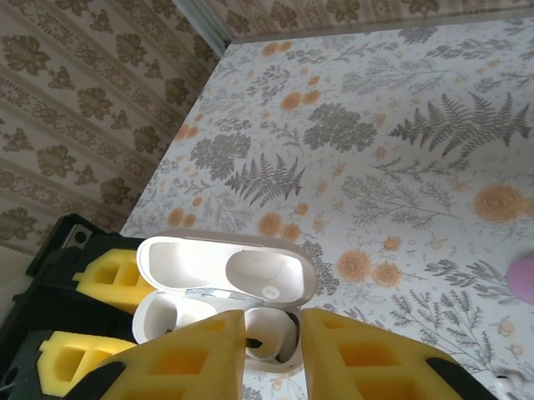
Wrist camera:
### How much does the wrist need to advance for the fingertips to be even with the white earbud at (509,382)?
4.7 inches

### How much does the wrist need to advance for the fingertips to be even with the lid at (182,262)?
0.8 inches

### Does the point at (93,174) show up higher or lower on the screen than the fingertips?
higher

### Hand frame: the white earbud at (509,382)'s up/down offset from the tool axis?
down by 7.7 inches

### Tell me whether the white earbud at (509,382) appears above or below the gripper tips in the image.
below

